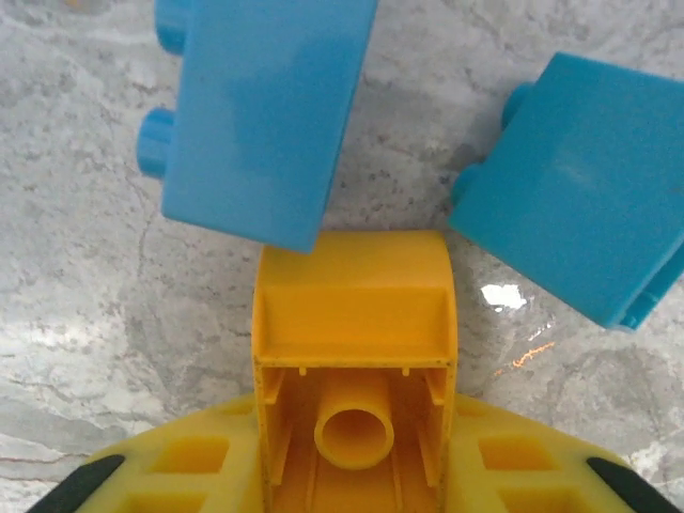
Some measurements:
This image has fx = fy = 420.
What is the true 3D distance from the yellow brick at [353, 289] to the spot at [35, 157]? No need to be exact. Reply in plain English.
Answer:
distance from the yellow brick at [353, 289] to the spot at [35, 157] is roughly 7 cm
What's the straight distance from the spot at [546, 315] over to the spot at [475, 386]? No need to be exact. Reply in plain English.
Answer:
The distance separating the spot at [546, 315] and the spot at [475, 386] is roughly 2 cm.
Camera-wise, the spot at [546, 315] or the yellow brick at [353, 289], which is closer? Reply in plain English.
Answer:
In this photo, of the spot at [546, 315] and the yellow brick at [353, 289], the one closer to the camera is the yellow brick at [353, 289].
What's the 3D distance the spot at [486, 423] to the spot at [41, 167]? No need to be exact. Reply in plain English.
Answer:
Measured point to point, the spot at [486, 423] and the spot at [41, 167] are 10 cm apart.
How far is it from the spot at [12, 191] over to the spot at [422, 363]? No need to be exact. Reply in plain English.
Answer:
Measured point to point, the spot at [12, 191] and the spot at [422, 363] are 8 cm apart.
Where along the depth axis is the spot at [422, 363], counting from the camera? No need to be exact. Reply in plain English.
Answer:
The spot at [422, 363] is at a depth of 7 cm.
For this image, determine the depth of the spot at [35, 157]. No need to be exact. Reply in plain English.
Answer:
The camera depth at the spot at [35, 157] is 8 cm.
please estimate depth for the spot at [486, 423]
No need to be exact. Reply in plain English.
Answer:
The estimated depth of the spot at [486, 423] from the camera is 7 cm.
